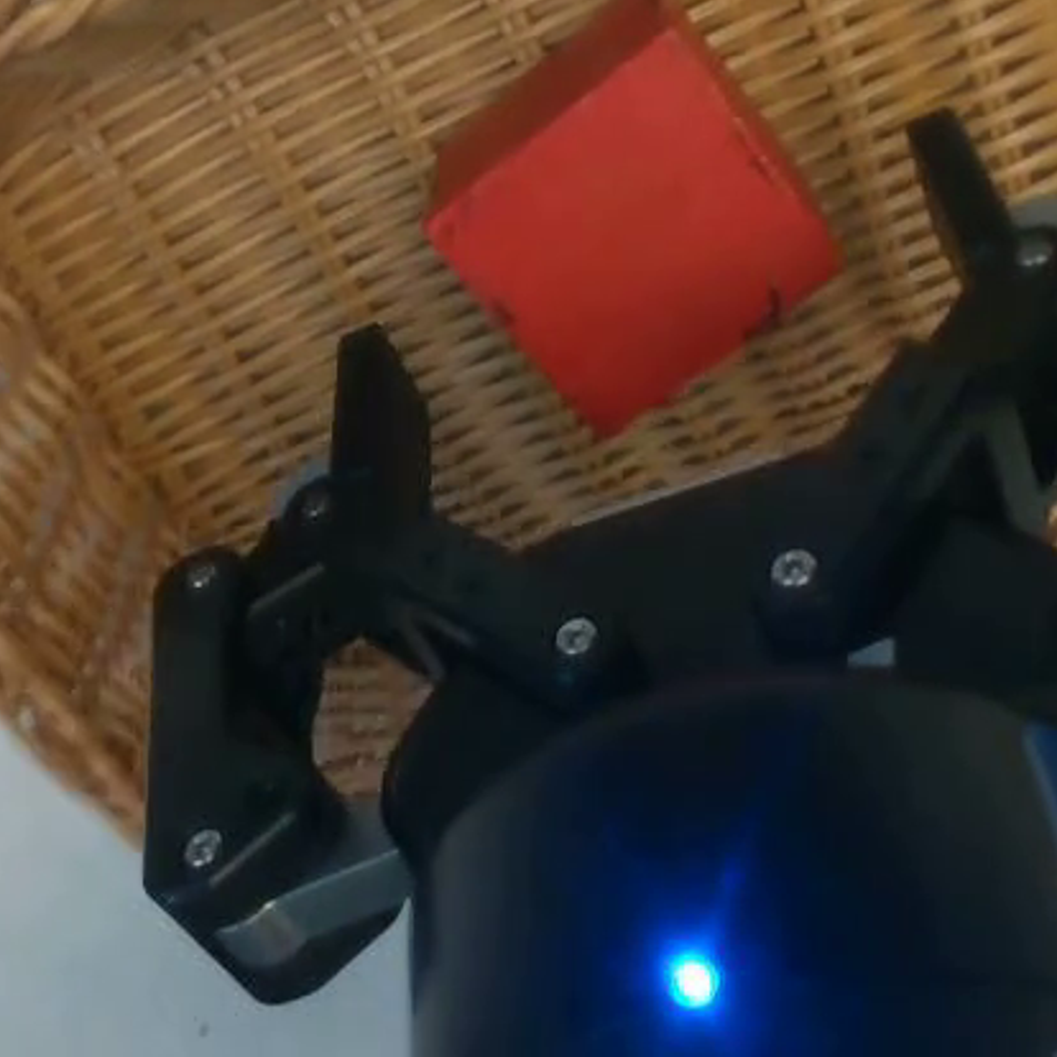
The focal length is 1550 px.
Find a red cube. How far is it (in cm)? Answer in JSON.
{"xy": [626, 215], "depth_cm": 24.1}
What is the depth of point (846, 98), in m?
0.288
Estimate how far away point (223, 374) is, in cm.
31.8
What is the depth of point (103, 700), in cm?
31.6
